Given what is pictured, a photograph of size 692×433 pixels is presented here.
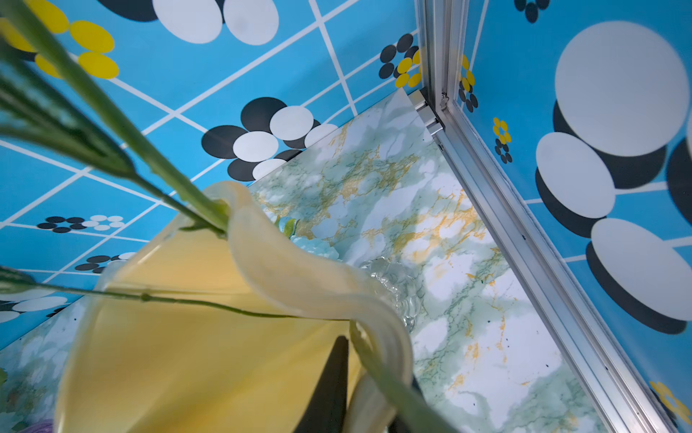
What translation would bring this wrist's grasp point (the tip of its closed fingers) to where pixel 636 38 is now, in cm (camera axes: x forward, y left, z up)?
(3.0, -14.3, 13.5)

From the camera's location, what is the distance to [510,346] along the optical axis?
0.240m

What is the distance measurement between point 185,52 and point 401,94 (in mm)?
243

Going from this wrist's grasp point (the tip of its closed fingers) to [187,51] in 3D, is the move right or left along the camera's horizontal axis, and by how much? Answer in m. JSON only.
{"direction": "left", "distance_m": 0.149}

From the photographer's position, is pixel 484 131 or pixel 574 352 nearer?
pixel 574 352

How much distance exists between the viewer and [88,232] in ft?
1.102

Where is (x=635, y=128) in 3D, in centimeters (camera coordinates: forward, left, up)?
(14.5, -16.7, 4.7)

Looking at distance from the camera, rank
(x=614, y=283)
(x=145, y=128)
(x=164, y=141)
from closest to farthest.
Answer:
(x=614, y=283) < (x=145, y=128) < (x=164, y=141)

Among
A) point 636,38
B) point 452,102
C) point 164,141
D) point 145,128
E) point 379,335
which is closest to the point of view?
point 379,335

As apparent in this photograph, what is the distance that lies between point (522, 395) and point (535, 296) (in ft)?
0.290

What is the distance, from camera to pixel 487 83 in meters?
0.262

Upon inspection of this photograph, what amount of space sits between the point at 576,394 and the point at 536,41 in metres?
0.286

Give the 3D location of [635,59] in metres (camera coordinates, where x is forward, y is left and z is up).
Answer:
(0.129, -0.149, 0.077)

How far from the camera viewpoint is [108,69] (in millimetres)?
196

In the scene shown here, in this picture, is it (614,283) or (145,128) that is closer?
(614,283)

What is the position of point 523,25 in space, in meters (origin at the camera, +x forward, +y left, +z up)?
(0.187, -0.127, 0.135)

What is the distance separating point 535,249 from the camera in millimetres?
265

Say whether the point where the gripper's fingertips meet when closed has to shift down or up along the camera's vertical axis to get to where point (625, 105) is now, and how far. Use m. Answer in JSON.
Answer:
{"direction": "up", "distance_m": 0.110}

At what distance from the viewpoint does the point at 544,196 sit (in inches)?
10.20

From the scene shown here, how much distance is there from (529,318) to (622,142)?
0.164m

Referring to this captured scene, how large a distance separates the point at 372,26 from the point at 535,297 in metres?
0.315

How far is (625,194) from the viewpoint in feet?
0.565

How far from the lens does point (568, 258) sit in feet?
0.863

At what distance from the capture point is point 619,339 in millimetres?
243

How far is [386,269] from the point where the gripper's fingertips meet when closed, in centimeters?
19.6

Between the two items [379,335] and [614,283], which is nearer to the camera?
[379,335]

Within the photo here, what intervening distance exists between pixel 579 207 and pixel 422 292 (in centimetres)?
16.6
